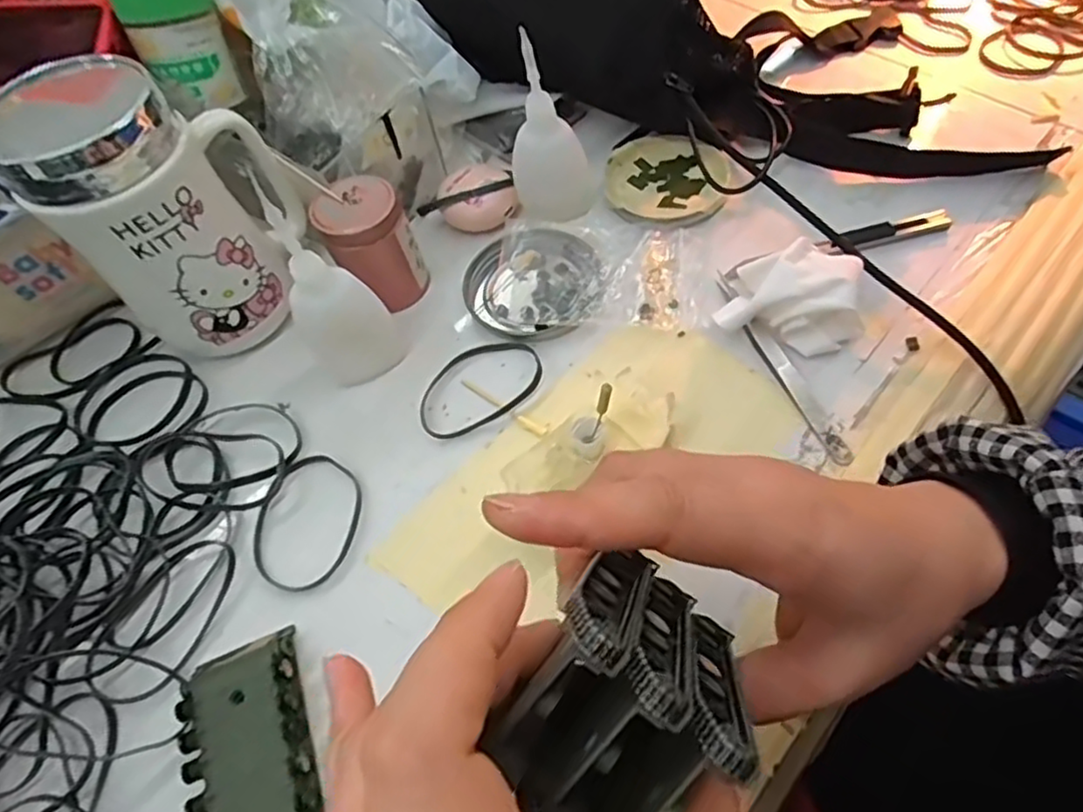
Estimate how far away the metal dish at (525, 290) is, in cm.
39.9
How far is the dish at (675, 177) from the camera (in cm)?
43.9
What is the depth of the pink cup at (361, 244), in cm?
38.2
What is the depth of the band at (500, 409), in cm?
36.6
